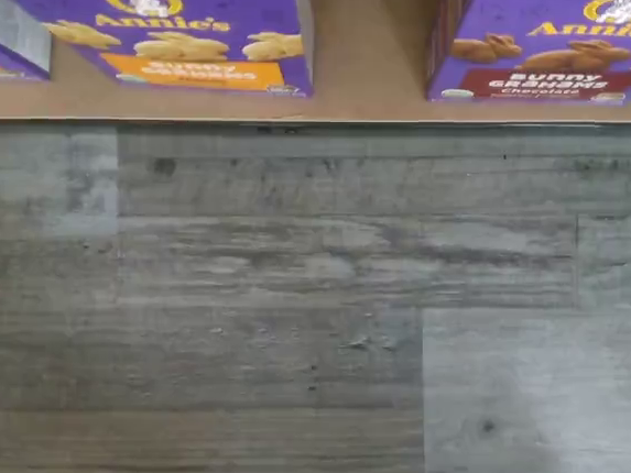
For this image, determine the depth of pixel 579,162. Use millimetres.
The camera is 535 mm from pixel 579,162.
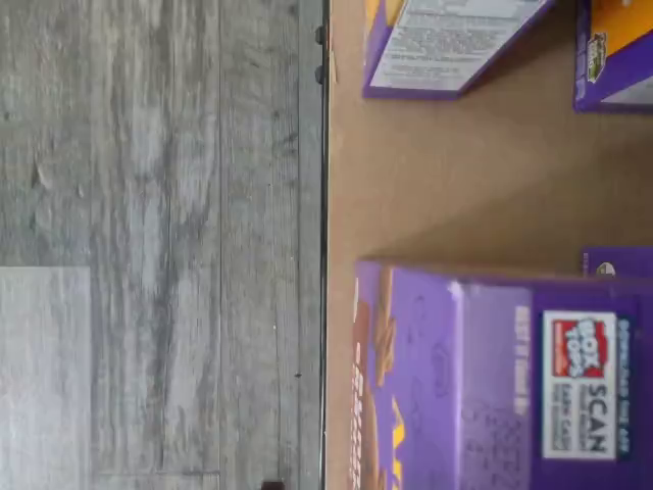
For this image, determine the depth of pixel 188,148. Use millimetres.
The camera is 370 mm from pixel 188,148.
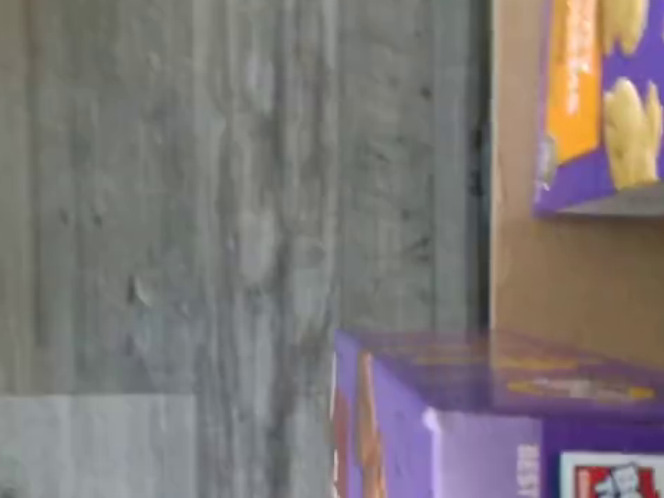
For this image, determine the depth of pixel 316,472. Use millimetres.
The camera is 440 mm from pixel 316,472.
